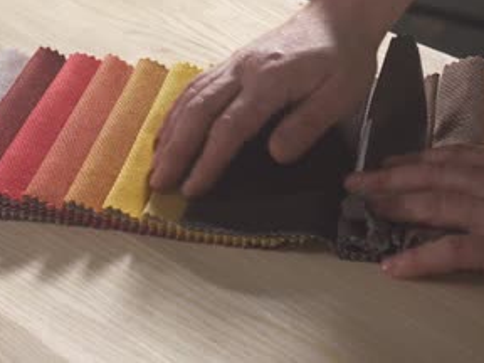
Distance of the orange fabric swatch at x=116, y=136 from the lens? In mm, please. 903 mm, roughly.
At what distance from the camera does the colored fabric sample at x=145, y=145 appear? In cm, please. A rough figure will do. Close to 89 cm.
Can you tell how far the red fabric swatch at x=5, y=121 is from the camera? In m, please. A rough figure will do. The red fabric swatch at x=5, y=121 sits about 0.92 m away.
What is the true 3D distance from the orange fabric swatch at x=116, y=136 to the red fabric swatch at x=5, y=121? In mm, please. Straight line: 78 mm.
